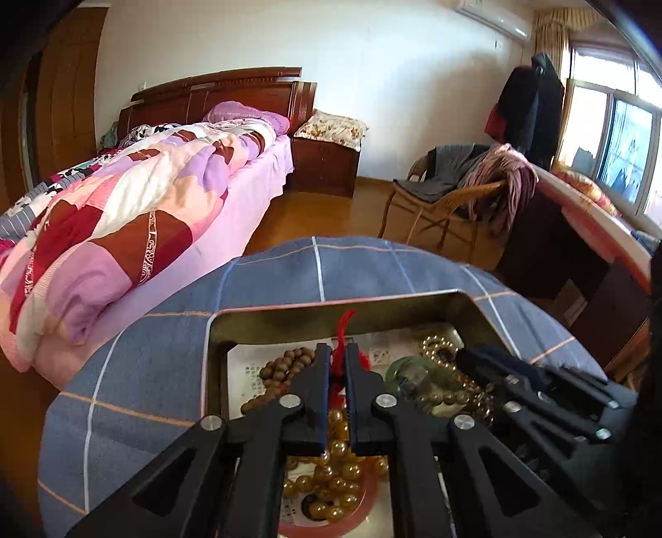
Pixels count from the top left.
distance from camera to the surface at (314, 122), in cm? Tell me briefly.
From the viewpoint of this photo, the surface at (314, 122) is 165.1 centimeters away.
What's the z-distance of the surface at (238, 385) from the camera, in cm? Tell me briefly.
From the viewpoint of this photo, the surface at (238, 385) is 15.0 centimeters away.
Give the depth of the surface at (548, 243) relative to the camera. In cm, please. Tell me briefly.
Looking through the camera, the surface at (548, 243) is about 100.3 centimeters away.
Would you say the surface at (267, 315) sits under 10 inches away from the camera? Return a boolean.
true
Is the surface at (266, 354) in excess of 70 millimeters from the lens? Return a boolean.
true
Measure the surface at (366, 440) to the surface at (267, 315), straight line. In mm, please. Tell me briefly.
The Euclidean distance from the surface at (366, 440) to the surface at (267, 315) measures 112 millimeters.
